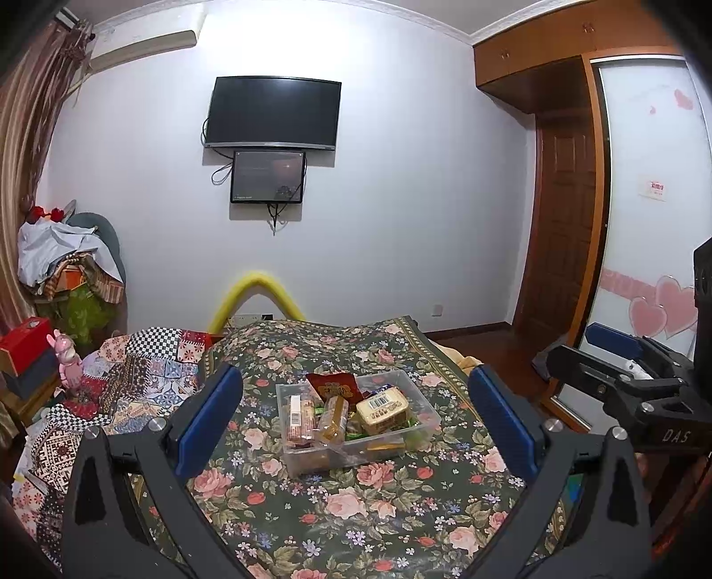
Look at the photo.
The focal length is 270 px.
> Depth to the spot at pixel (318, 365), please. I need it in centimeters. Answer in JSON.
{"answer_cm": 63.5}
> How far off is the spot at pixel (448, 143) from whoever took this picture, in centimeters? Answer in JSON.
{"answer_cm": 164.4}
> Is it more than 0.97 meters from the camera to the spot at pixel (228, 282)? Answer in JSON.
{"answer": true}
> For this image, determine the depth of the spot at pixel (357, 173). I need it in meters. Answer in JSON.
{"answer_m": 1.538}
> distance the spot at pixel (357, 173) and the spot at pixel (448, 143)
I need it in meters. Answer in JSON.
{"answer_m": 0.725}
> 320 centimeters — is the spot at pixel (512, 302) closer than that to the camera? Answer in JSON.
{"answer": true}
